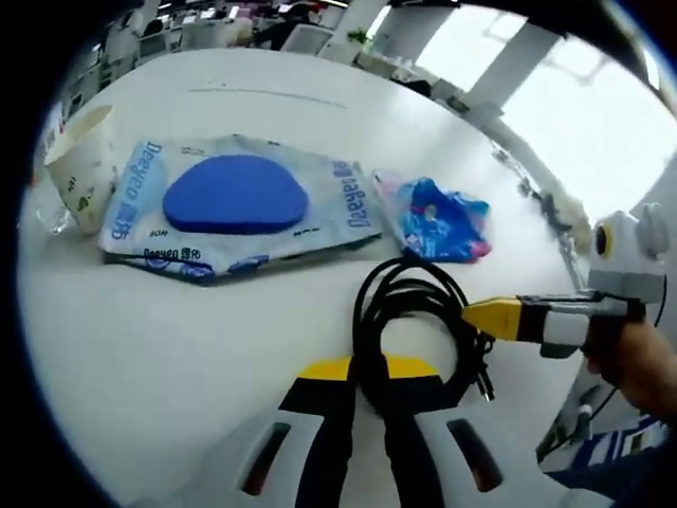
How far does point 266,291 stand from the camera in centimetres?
12.6

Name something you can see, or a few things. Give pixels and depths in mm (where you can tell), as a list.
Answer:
- coiled black cable (415, 318)
- white table (159, 328)
- paper cup (79, 164)
- blue printed pouch (439, 222): 218 mm

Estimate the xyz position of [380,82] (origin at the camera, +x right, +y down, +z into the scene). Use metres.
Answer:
(0.074, -0.659, 0.631)

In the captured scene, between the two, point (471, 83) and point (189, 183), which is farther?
point (471, 83)

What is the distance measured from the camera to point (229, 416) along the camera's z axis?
3.14 inches

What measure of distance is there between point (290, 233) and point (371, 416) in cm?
12.9

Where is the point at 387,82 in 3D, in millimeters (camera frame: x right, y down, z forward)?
(112, -731, 698)

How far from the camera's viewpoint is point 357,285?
0.154m

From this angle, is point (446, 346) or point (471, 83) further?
point (471, 83)

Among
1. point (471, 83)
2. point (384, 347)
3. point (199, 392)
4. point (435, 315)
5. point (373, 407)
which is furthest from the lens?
point (471, 83)

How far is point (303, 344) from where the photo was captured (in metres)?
0.119

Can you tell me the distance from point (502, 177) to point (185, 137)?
0.763 meters

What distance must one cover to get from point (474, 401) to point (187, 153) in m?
0.313

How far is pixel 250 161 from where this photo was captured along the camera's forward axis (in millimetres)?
154

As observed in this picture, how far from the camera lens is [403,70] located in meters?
1.970

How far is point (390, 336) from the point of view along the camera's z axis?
14.4 cm

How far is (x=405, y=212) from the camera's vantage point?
7.69 inches

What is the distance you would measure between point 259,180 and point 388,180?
0.124 m
